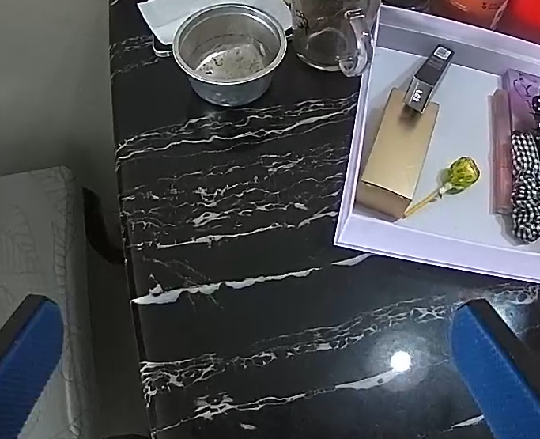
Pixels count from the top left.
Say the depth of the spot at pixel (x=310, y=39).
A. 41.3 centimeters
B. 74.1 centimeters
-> A
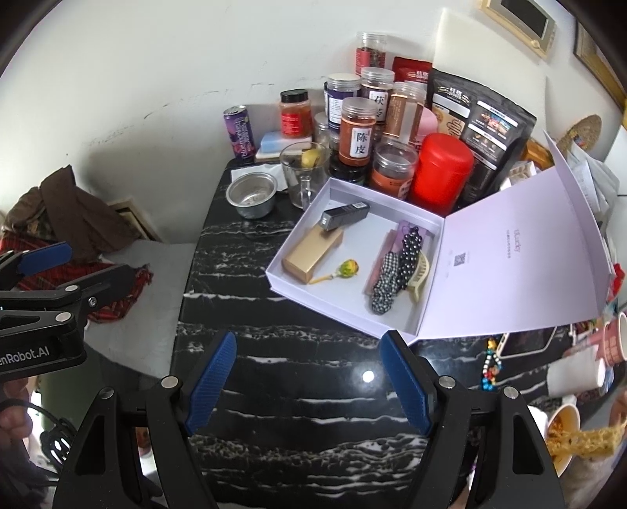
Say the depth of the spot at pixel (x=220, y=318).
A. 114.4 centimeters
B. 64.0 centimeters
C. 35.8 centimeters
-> C
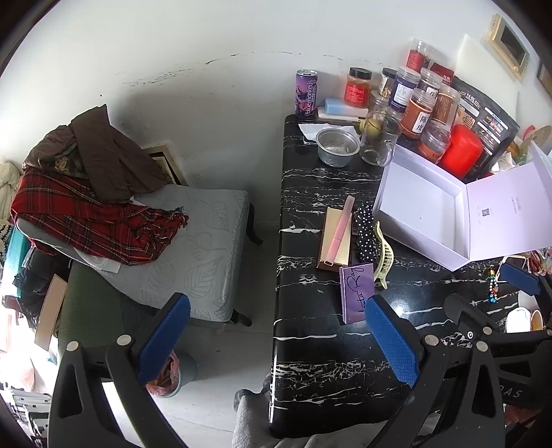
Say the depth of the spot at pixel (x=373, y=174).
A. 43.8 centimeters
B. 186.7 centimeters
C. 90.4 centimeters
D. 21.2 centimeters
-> A
